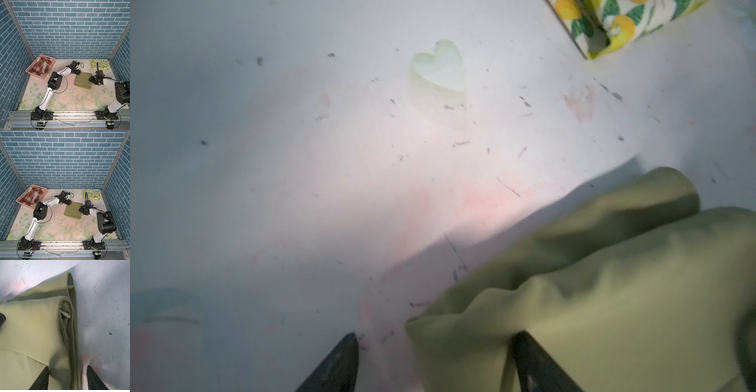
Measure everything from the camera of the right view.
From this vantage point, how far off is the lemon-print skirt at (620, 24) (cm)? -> 15.2 cm.
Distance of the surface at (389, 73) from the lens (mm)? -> 127 mm.
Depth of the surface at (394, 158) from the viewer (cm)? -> 11.9 cm.
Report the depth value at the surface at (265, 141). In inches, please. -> 4.1 in.
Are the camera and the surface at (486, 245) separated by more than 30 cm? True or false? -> False.
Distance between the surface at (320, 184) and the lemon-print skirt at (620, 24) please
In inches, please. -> 8.6 in.
